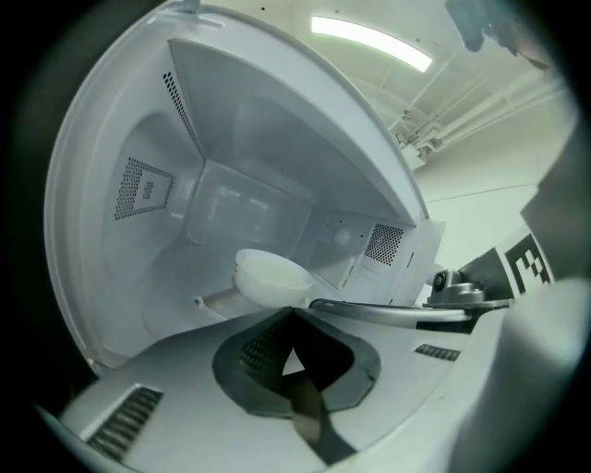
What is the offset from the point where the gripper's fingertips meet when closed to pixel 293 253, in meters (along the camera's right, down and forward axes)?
(-0.014, -0.006, 0.274)

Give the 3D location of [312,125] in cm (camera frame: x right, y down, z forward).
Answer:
(1.0, -6.7, 7.0)

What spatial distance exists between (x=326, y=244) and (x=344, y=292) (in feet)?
0.346

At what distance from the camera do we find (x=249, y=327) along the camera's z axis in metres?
0.071

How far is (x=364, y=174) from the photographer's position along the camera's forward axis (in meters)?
0.100

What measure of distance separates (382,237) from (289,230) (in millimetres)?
227

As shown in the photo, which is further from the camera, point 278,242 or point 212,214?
point 278,242

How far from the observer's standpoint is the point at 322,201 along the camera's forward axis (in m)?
0.273

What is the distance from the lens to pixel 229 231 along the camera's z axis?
0.299 meters

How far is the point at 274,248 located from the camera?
1.181 ft

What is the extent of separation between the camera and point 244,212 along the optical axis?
0.303 meters

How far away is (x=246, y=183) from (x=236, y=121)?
0.201 meters

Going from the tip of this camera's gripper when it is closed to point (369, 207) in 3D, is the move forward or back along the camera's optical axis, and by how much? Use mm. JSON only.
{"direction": "forward", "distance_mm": 67}

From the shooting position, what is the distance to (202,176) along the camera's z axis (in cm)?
23.6

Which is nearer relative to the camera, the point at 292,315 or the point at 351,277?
the point at 292,315

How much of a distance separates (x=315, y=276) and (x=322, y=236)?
0.296ft

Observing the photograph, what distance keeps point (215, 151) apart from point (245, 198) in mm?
120

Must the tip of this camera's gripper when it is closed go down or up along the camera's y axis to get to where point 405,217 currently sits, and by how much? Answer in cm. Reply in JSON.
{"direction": "up", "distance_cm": 7.7}

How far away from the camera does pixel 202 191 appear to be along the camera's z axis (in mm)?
247

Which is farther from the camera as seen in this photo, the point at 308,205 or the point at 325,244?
the point at 308,205

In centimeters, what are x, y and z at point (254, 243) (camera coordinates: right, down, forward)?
(-10.0, 1.7, 33.4)

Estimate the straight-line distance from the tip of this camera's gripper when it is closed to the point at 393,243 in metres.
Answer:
0.156

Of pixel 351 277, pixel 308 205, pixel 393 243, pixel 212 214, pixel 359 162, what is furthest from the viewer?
pixel 308 205

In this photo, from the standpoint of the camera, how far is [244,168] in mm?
243

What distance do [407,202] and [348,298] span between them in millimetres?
169

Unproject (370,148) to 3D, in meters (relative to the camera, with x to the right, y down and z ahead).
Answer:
(0.049, -0.058, 0.076)

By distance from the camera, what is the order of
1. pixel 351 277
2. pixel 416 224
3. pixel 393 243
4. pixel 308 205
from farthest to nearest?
pixel 308 205, pixel 351 277, pixel 393 243, pixel 416 224
